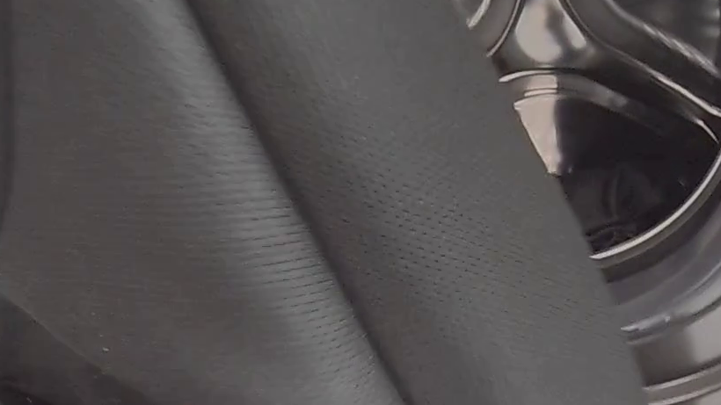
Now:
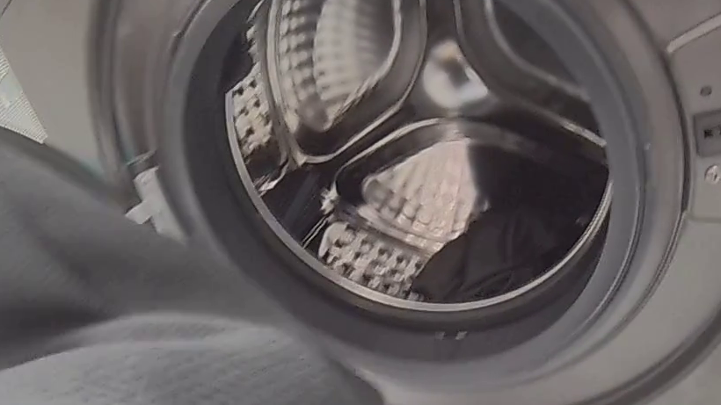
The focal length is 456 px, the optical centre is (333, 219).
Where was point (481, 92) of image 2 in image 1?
[578, 43]
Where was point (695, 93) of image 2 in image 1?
out of view
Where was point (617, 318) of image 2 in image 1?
out of view
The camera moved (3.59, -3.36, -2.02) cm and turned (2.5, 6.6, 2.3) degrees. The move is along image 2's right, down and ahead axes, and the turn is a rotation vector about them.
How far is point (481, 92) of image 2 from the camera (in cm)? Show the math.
Same point in image 1: (578, 43)
Lens distortion: too large to triangulate
Estimated depth ≈ 48.1 cm
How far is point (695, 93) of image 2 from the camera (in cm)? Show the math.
Same point in image 1: out of view, so can't triangulate
Estimated depth ≈ 17.2 cm
